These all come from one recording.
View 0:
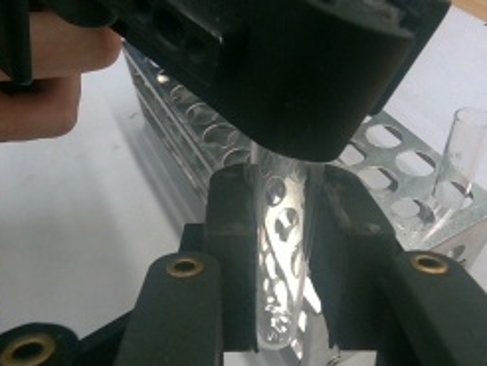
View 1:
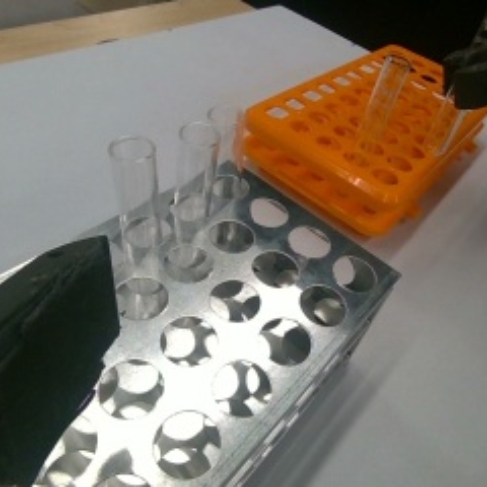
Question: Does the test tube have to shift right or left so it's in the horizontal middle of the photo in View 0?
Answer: Left.

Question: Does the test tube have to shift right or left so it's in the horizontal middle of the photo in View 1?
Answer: Right.

